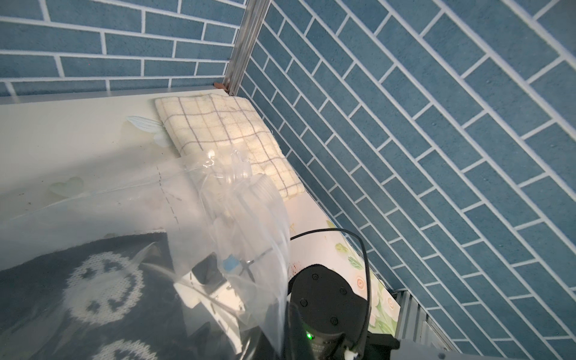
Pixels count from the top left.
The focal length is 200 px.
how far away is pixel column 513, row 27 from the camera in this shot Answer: around 27 centimeters
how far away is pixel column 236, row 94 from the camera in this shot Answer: around 61 centimeters
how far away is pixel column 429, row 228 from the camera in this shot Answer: around 43 centimeters
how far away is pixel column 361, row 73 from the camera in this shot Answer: around 39 centimeters
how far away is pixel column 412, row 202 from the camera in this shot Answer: around 43 centimeters
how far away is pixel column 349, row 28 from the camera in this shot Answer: around 38 centimeters
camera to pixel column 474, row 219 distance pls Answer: around 38 centimeters
